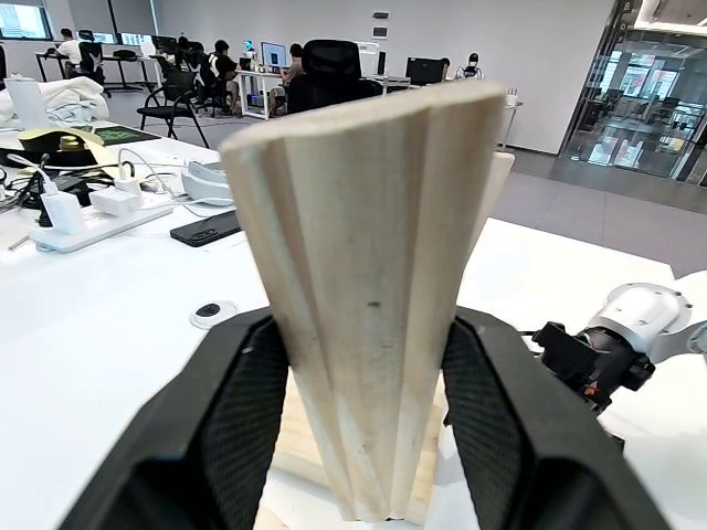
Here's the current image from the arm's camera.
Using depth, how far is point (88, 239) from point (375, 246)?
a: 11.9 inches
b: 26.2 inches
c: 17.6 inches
b
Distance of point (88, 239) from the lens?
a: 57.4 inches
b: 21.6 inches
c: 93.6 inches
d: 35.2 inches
b
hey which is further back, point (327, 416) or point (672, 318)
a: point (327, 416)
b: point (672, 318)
b
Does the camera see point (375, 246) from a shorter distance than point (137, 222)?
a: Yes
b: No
a
